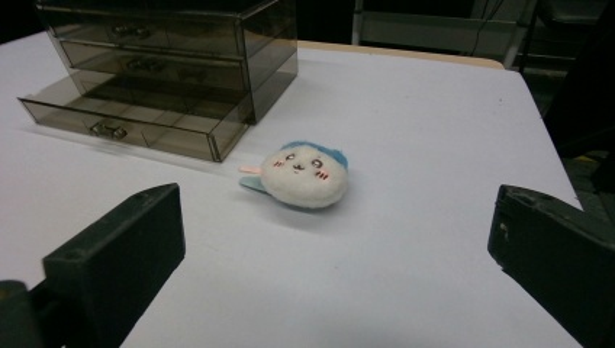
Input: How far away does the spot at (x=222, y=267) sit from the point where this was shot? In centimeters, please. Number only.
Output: 19.9
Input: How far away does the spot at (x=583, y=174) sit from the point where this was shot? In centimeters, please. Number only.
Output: 114.5
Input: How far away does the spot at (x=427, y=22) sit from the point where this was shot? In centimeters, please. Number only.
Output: 156.2
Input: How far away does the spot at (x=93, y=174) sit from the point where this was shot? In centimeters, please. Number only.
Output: 27.0
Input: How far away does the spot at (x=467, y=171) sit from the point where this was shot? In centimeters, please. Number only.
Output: 26.5
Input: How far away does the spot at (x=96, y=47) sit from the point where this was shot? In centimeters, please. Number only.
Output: 32.6
